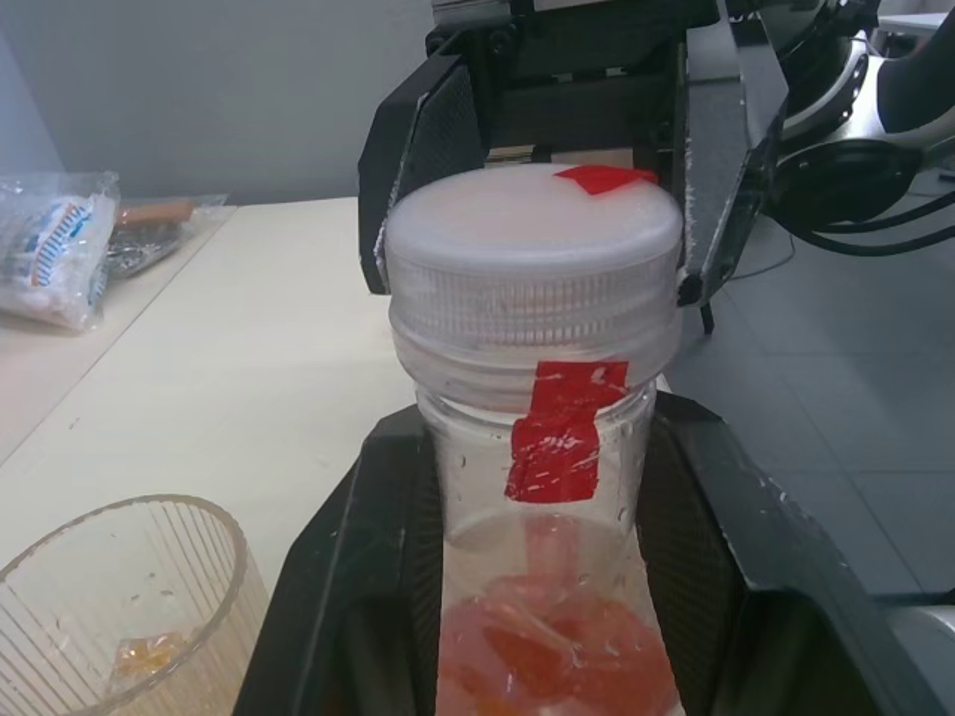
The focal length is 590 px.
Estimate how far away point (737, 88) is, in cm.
8.9
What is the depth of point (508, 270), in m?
0.063
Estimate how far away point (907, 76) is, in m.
0.232
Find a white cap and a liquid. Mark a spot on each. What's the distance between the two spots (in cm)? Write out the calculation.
White cap: pixel (518, 269), depth ~ 6.3 cm
Liquid: pixel (545, 642), depth ~ 9.6 cm
Offset across the image ~ 5.6 cm
Depth offset = 9.6 - 6.3 = 3.3 cm
Straight-line distance = sqrt(offset across the image**2 + depth offset**2) = sqrt(5.6**2 + 3.3**2) = 6.5 cm
